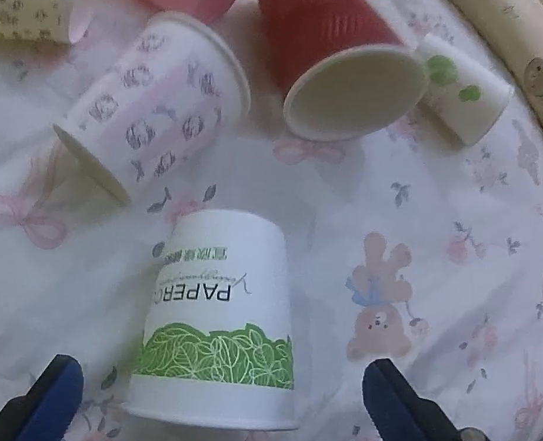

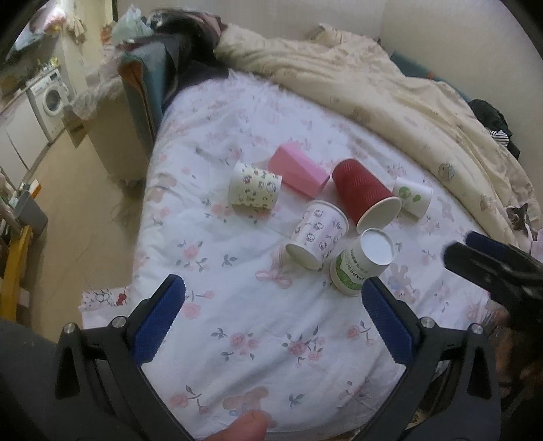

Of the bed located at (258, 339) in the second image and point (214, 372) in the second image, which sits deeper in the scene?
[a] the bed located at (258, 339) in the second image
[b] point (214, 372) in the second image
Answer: [a] the bed located at (258, 339) in the second image
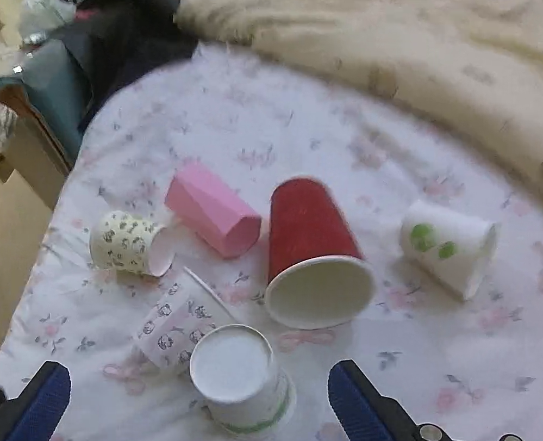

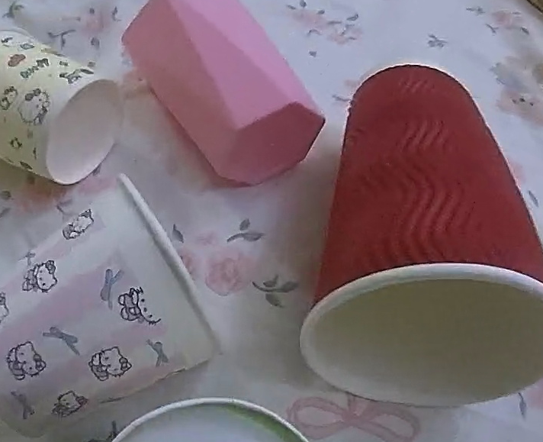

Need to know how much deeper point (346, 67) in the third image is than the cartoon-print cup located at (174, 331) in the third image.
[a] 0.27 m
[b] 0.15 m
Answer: [a] 0.27 m
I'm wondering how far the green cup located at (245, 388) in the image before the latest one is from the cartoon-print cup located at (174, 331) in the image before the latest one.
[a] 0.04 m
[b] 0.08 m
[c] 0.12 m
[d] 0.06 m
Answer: [b] 0.08 m
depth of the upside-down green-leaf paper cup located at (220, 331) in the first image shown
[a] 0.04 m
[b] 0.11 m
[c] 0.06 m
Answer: [b] 0.11 m
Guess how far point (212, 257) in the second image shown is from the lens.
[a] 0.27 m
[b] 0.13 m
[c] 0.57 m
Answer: [a] 0.27 m
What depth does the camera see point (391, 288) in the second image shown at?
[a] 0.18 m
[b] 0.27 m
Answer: [b] 0.27 m
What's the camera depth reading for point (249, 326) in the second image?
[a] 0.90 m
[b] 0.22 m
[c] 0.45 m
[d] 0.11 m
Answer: [b] 0.22 m
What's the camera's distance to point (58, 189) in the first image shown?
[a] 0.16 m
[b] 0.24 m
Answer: [a] 0.16 m
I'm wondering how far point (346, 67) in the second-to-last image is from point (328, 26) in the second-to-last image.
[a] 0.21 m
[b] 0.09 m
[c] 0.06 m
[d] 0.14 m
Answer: [d] 0.14 m
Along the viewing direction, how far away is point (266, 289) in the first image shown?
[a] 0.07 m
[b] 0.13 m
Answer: [b] 0.13 m
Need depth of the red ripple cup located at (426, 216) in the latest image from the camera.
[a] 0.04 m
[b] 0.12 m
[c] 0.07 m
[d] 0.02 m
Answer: [b] 0.12 m
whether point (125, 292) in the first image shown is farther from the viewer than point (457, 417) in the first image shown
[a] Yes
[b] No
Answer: [b] No
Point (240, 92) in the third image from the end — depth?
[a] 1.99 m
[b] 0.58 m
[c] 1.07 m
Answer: [b] 0.58 m
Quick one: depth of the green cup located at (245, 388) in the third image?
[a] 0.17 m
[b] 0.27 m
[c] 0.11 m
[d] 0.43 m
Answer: [a] 0.17 m
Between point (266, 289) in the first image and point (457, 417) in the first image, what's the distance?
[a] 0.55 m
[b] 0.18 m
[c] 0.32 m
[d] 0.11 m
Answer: [b] 0.18 m
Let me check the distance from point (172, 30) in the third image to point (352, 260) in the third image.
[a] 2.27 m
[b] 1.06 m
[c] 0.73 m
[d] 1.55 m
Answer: [b] 1.06 m
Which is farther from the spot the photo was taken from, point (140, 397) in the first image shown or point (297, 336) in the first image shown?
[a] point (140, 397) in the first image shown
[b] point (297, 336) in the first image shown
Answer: [b] point (297, 336) in the first image shown
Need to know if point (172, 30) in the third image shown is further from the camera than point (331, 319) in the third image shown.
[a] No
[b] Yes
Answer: [b] Yes
